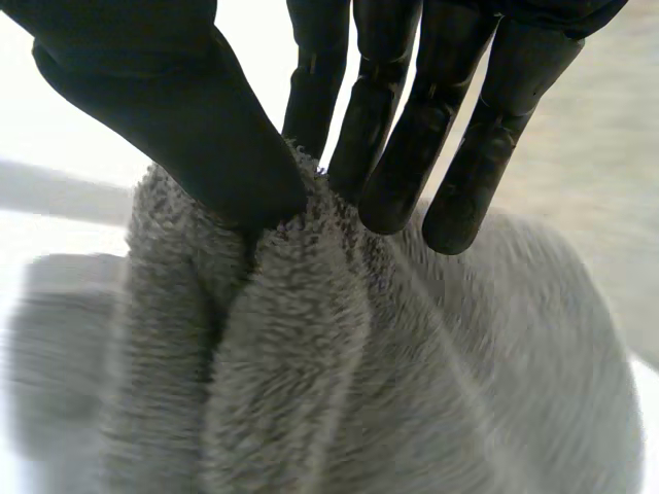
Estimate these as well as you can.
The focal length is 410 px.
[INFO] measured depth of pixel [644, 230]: 532 mm
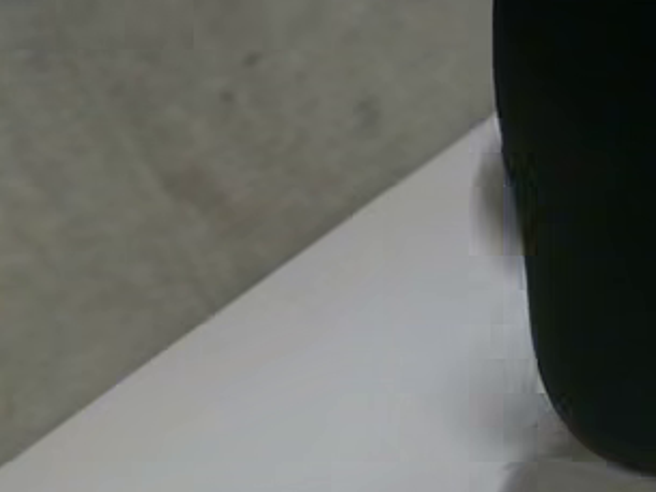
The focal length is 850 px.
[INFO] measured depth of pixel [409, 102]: 813 mm
